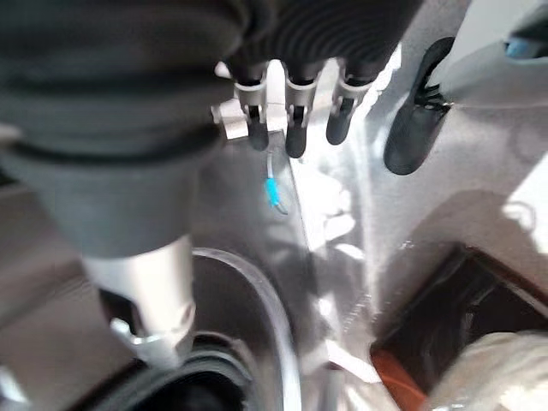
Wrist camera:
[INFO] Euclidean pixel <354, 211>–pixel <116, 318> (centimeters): 52.8
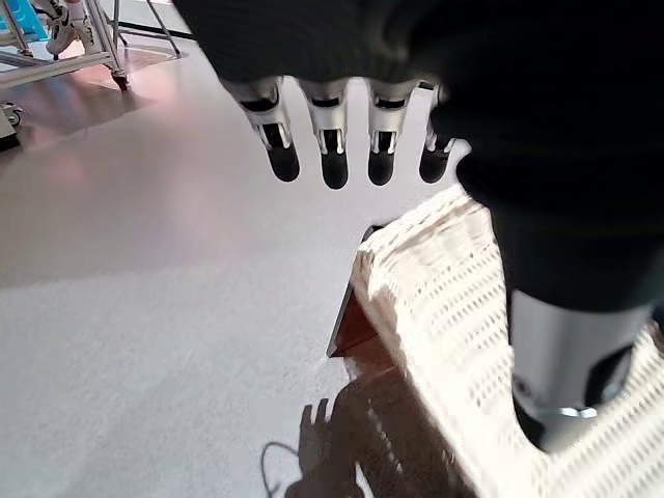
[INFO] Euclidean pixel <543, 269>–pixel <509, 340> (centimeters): 3.6
